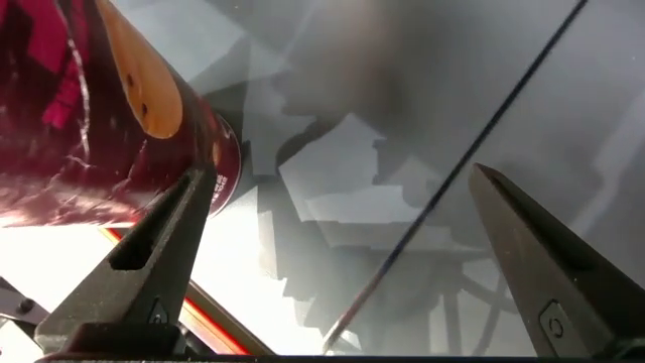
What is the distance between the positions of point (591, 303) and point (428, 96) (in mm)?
141

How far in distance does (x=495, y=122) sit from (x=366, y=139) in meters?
0.073

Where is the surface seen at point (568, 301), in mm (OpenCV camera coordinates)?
(55, 27, 72)

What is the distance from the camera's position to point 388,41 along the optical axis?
0.638 ft

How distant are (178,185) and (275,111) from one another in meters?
0.095

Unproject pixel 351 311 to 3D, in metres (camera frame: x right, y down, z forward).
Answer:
(0.015, 0.065, 0.165)

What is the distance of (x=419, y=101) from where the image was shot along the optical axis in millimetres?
187

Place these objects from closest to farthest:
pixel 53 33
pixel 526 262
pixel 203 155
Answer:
pixel 53 33, pixel 526 262, pixel 203 155

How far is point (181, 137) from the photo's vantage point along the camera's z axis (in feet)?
0.354

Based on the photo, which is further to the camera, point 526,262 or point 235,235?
point 235,235

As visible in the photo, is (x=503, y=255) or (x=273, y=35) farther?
(x=273, y=35)

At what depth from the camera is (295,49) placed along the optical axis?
0.194 m

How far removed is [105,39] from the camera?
0.072 meters

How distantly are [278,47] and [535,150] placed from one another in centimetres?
15.6

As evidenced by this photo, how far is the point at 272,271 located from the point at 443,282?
8.7 cm

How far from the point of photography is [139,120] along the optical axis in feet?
0.284

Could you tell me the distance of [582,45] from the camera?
7.51 inches

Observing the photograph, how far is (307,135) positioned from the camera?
183mm

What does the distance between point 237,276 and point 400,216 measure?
0.296 ft

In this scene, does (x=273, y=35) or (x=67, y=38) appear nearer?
(x=67, y=38)

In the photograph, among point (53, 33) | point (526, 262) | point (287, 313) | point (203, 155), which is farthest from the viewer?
point (287, 313)

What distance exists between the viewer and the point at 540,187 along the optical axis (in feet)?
0.578

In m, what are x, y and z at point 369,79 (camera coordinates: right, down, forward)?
(0.028, -0.058, 0.190)
